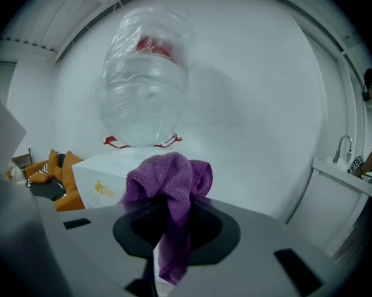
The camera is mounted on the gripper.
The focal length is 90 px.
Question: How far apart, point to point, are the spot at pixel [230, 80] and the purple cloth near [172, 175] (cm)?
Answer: 54.8cm

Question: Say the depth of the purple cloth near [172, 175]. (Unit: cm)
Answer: 9.4cm

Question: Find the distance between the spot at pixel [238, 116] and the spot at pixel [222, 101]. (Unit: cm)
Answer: 10.8cm

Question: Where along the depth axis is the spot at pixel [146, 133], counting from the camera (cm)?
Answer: 21.4cm

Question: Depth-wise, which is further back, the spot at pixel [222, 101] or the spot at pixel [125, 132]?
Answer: the spot at pixel [222, 101]

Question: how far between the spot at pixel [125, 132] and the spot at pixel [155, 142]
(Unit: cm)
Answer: 8.0cm

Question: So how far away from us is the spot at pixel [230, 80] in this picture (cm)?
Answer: 40.1cm

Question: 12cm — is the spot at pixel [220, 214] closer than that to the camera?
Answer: yes

